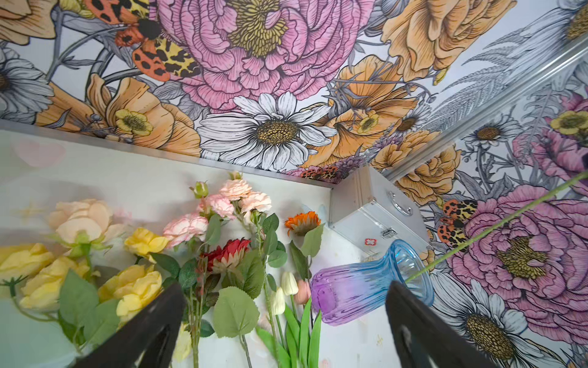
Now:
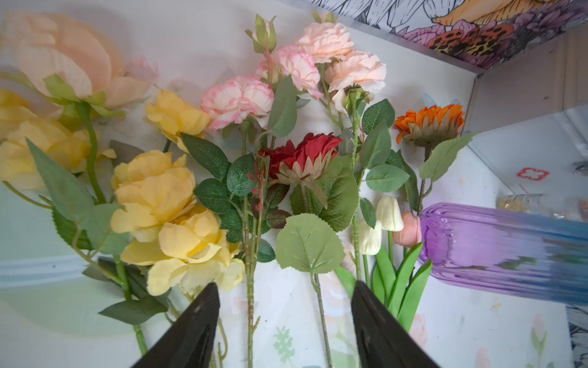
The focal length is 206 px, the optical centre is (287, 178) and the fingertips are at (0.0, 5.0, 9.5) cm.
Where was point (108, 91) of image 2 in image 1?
[106, 234]
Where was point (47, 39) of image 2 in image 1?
[82, 213]
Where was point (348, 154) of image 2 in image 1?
[256, 248]
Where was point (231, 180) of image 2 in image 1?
[181, 277]
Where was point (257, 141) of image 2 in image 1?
[198, 249]
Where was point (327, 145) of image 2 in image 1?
[240, 245]
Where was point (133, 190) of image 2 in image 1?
[126, 289]
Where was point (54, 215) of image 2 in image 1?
[60, 323]
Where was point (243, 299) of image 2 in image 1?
out of view
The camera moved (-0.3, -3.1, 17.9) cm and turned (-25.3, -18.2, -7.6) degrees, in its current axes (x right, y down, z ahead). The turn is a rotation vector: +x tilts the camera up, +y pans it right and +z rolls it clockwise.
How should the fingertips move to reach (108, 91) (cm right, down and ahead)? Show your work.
Match in image 1: (106, 234)
Lens distortion: small
Without the rotation = (106, 234) rotated by (25.3, 18.2, 7.6) degrees = (200, 123)
Shift in x = 200 − 108 = 92 px
Pixels from centre = 200 − 287 = -87 px
Depth = (focal length × move right − pixels from centre × move ahead) ÷ shift = (206 × (-0.3) − (-87) × 17.9) ÷ 92 = (-61.8 − (-1557.3)) ÷ 92 = 1495.5 ÷ 92 = 16.3 cm
Right of the camera ≈ -14.2 cm
Down from the camera ≈ -6.4 cm
From the fingertips = (right, down, depth) − fingertips = (-14.2, -6.4, 16.3) − (0.0, 5.0, 9.5) = (-14.2, -11.4, 6.8) cm
Would the fingertips close on that exact spot? no
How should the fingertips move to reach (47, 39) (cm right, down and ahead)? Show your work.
Match in image 1: (82, 213)
Lens distortion: small
Without the rotation = (82, 213) rotated by (25.3, 18.2, 7.6) degrees = (181, 103)
Shift in x = 181 − 47 = 134 px
Pixels from centre = 181 − 287 = -106 px
Depth = (focal length × move right − pixels from centre × move ahead) ÷ shift = (206 × (-0.3) − (-106) × 17.9) ÷ 134 = (-61.8 − (-1897.4)) ÷ 134 = 1835.6 ÷ 134 = 13.7 cm
Right of the camera ≈ -16.1 cm
Down from the camera ≈ -8.7 cm
From the fingertips = (right, down, depth) − fingertips = (-16.1, -8.7, 13.7) − (0.0, 5.0, 9.5) = (-16.1, -13.7, 4.2) cm
Would the fingertips close on that exact spot? no
